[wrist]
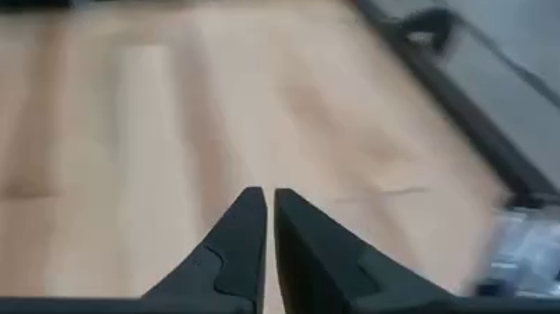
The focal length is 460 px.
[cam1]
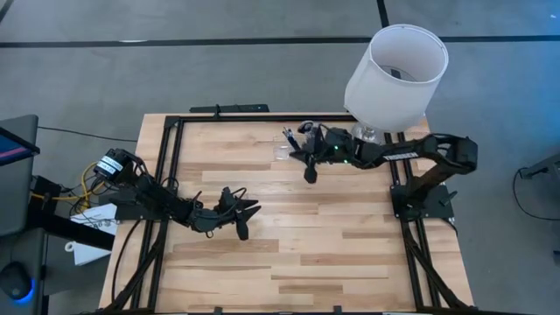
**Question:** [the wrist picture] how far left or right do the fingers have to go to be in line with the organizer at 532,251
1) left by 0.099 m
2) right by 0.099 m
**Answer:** 2

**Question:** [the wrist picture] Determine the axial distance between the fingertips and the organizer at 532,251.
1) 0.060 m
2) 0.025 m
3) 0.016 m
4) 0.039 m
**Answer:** 4

